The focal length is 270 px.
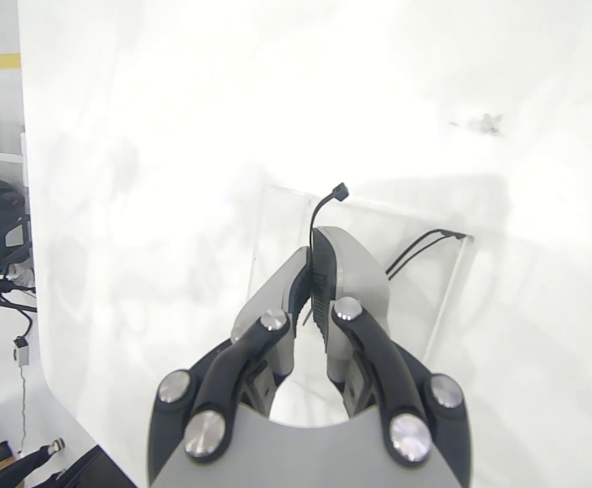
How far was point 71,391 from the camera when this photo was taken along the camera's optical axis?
38.9 centimetres

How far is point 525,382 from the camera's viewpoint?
11.6 cm

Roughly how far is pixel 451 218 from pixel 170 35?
0.24 meters

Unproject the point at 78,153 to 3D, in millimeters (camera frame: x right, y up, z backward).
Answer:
(-233, 98, -304)

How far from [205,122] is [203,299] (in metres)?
0.14

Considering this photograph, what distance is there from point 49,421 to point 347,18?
3.68m

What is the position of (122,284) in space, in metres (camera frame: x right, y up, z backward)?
(-0.178, -0.042, -0.287)

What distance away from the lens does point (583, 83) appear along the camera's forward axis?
0.316ft

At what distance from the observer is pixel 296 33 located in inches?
6.20

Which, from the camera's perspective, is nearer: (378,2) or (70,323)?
(378,2)

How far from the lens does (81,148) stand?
301mm

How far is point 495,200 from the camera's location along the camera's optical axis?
114 mm

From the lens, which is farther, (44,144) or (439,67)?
(44,144)

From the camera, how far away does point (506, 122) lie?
0.11m

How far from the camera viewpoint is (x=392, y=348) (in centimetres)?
7.3

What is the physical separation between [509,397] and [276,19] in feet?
0.78

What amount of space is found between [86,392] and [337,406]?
1.199ft

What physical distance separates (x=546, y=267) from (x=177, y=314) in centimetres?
25.7

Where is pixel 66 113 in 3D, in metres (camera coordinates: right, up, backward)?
(-0.251, 0.143, -0.310)

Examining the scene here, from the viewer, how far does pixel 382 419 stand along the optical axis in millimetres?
59

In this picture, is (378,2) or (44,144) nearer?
(378,2)

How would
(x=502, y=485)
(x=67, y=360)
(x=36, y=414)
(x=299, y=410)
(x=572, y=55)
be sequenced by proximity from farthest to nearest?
(x=36, y=414)
(x=67, y=360)
(x=299, y=410)
(x=502, y=485)
(x=572, y=55)

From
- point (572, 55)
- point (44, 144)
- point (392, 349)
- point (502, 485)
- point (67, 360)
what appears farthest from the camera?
point (67, 360)
